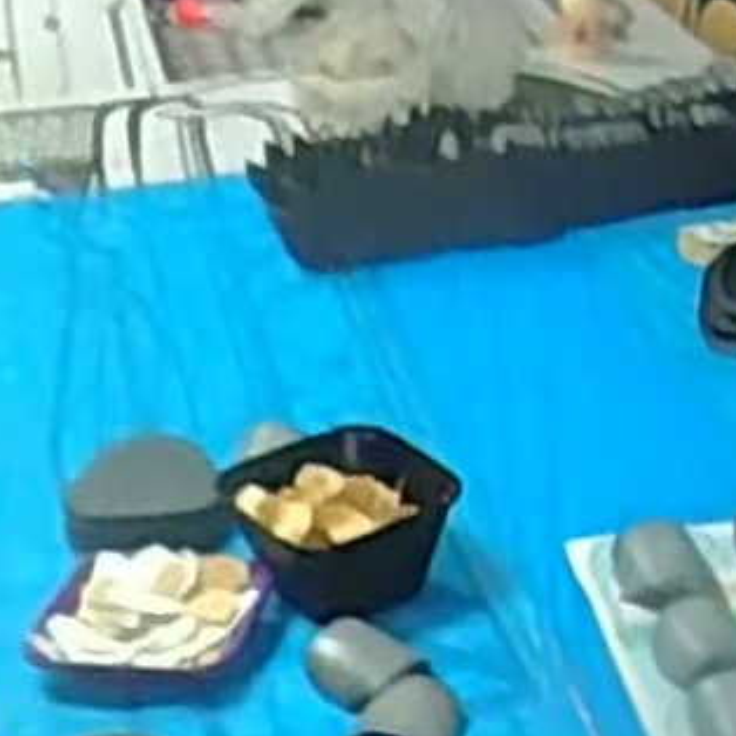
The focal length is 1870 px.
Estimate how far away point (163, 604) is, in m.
1.627
